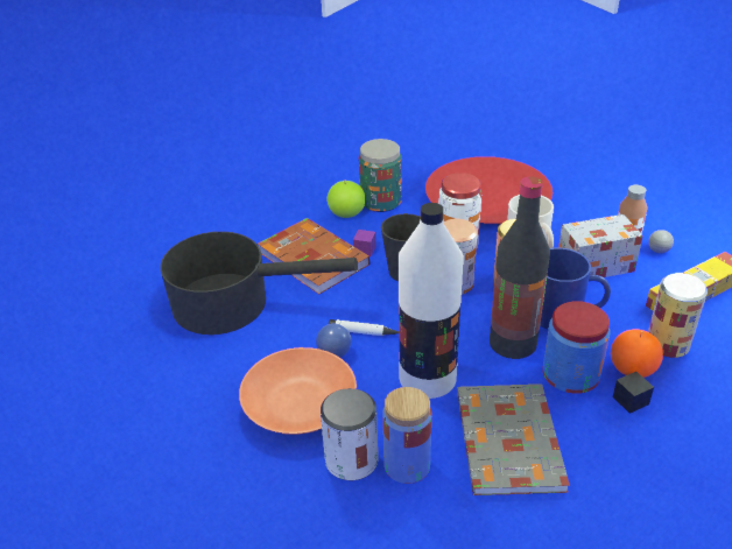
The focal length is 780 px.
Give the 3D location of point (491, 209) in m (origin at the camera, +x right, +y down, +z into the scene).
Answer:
(0.250, -0.130, 1.568)

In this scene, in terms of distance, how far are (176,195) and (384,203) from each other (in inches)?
17.74

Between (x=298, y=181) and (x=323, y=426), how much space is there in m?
0.782

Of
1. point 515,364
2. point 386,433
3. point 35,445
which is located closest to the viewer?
point 386,433

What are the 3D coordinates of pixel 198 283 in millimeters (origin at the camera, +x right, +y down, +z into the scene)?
(-303, 17, 1407)

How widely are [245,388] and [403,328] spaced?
25.7cm

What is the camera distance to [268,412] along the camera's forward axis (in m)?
1.158

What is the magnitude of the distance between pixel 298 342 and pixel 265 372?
0.102m

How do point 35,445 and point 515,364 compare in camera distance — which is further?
point 515,364

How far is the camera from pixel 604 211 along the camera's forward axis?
5.103 ft

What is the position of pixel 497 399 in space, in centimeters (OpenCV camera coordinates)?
(19.2, 18.3, 115.1)

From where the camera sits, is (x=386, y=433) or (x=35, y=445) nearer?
(x=386, y=433)

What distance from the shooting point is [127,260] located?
147.7 centimetres

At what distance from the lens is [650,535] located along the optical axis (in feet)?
3.228

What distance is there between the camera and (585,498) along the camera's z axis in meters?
1.030

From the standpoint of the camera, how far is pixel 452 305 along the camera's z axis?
1.079m

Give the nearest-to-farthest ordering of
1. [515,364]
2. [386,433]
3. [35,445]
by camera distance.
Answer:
[386,433] → [35,445] → [515,364]

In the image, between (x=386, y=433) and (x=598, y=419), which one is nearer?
(x=386, y=433)

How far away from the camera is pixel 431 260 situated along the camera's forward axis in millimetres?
1030

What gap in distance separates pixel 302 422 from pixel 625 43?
160.0cm

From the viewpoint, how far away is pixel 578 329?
111.5 cm

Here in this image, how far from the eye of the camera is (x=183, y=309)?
4.206 ft

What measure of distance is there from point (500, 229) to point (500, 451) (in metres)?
0.397
